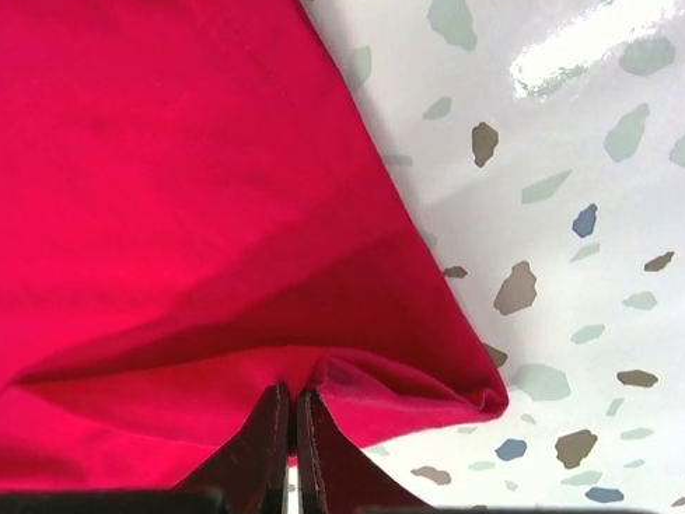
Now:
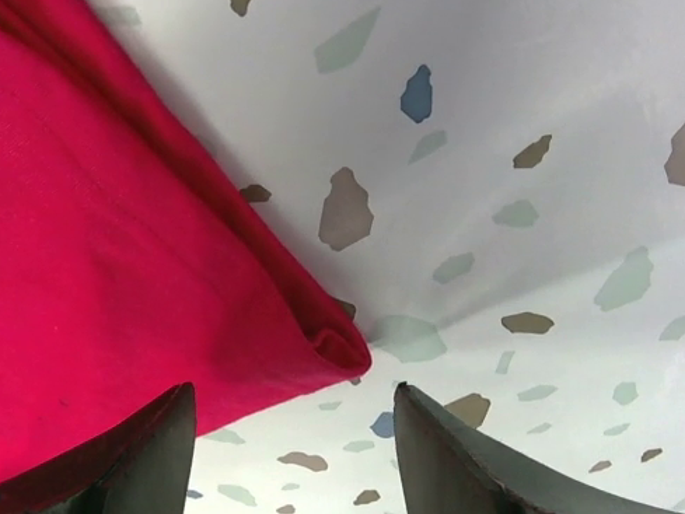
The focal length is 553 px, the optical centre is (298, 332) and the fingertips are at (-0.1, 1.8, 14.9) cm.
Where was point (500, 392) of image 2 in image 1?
[607, 431]
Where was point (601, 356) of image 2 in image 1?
out of view
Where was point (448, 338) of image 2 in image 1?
[574, 384]
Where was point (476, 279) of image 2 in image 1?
[604, 343]
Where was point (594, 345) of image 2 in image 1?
out of view
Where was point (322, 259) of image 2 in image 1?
[492, 320]
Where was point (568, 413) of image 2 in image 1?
[659, 453]
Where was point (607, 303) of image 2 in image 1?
out of view
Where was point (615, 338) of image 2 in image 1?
out of view
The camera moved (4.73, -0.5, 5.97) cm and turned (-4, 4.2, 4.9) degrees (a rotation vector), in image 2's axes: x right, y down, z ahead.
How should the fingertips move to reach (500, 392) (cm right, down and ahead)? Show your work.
In image 1: (607, 431)
Lens distortion: small
Corrected for the turn = (607, 431) rotated by (4, -4.2, -4.9) degrees = (559, 365)
Disparity in x = 559 - 500 = 59 px
Pixels from centre = 559 - 298 = 261 px
Depth = (focal length * move right - pixels from centre * move ahead) / disparity = (553 * 4.73 - 261 * 5.97) / 59 = (2615.69 - 1558.17) / 59 = 1057.52 / 59 = 17.9 cm
Right of the camera = (x - centre x) * depth / focal length = (500 - 298) * 17.9 / 553 = 6.5 cm
Down from the camera = (y - centre y) * depth / focal length = (392 - 332) * 17.9 / 553 = 1.9 cm
From the fingertips = (right, down, depth) - fingertips = (6.5, 1.9, 17.9) - (-0.1, 1.8, 14.9) = (6.6, 0.1, 3.0) cm
Between the fingers? no
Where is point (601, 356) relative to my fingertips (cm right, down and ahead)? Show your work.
In image 1: out of view, so can't triangulate
Estimated depth: about 15.7 cm
Right of the camera = (x - centre x) * depth / focal length = (601 - 298) * 15.7 / 553 = 8.6 cm
Down from the camera = (y - centre y) * depth / focal length = (356 - 332) * 15.7 / 553 = 0.7 cm
From the fingertips = (right, down, depth) - fingertips = (8.6, 0.7, 15.7) - (-0.1, 1.8, 14.9) = (8.7, -1.1, 0.8) cm
Between the fingers? no
